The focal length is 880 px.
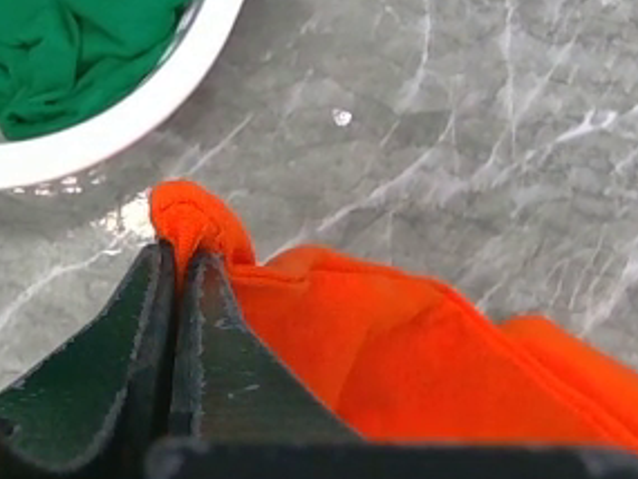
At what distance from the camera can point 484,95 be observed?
33.8 cm

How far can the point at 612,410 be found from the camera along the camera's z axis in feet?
1.05

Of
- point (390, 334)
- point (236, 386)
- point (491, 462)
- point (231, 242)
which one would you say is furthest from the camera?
point (390, 334)

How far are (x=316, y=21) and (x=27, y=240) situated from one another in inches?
5.24

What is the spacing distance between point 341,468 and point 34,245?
286 millimetres

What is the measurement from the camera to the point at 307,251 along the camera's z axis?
0.31m

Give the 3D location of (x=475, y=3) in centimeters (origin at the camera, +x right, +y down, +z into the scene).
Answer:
(6.0, -9.1, 33.9)

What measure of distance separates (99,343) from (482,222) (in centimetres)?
25.1

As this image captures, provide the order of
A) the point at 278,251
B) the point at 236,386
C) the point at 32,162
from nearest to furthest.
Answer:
the point at 236,386 → the point at 32,162 → the point at 278,251

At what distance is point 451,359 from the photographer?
0.30 meters

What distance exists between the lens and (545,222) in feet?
1.12

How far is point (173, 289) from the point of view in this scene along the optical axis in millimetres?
123

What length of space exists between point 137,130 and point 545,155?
0.18 meters

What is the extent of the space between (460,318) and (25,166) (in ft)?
0.50

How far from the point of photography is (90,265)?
30.5 cm

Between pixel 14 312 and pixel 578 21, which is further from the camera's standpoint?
pixel 578 21

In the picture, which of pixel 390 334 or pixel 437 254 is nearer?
pixel 390 334

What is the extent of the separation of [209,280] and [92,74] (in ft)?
0.52

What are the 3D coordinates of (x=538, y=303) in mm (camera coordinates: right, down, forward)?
(80, 23, 338)

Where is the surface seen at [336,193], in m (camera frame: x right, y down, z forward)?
(0.006, -0.017, 0.324)

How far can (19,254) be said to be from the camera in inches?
11.80

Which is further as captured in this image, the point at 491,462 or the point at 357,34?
the point at 357,34

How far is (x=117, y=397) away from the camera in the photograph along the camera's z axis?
85 millimetres
